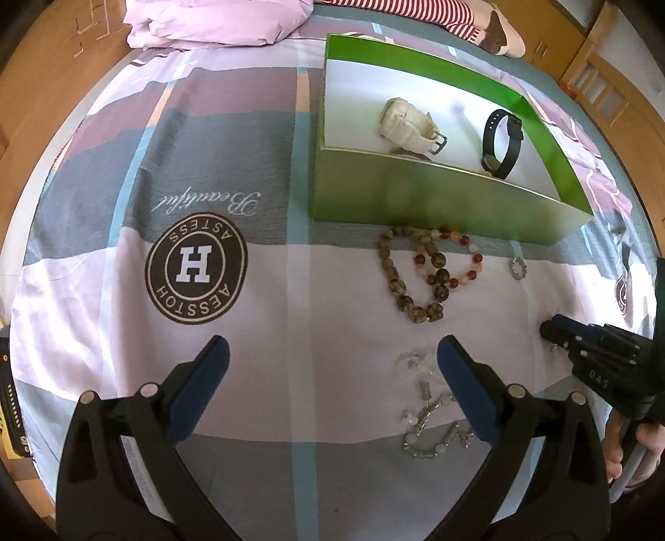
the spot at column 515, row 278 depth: 189 mm
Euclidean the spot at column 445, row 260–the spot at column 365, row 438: 133 mm
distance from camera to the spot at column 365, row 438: 132 mm
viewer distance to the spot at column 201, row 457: 112 mm
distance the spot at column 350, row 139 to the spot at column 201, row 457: 279 mm
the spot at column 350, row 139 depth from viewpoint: 216 mm
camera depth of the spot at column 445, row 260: 171 mm
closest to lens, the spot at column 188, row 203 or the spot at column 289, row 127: The spot at column 188, row 203
